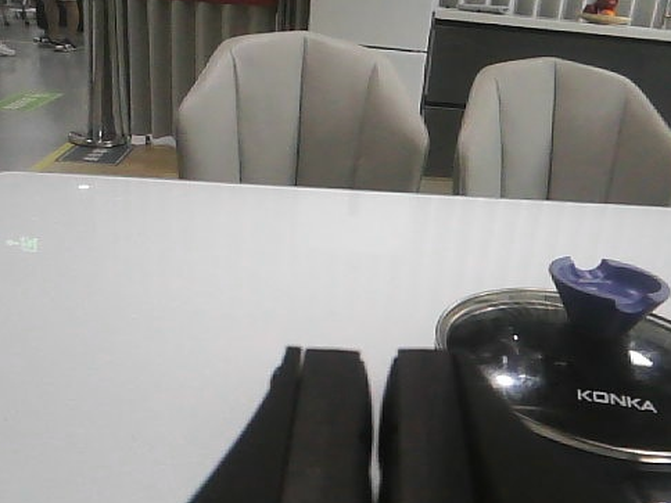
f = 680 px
the depth at the pot @ (624, 412)? Answer: 308 mm
depth of the spot at pixel (424, 284) Answer: 657 mm
what is the distance from camera to the spot at pixel (218, 94) minus the distance to the spot at pixel (167, 197) Answer: 459 mm
I want to know how far the spot at pixel (667, 262) is from the camera. Answer: 763 mm
Based on this photo, what's the distance between the pot @ (624, 412) and the spot at pixel (362, 146)? Answer: 1097 mm
How far does the spot at pixel (277, 288) sit from the spot at pixel (218, 94)? Answer: 774 mm
Tell me the distance from the camera to the spot at pixel (362, 146). Answer: 1364 mm
Estimate the true distance between the spot at pixel (219, 71) and the spot at pixel (667, 262). Answer: 890 mm
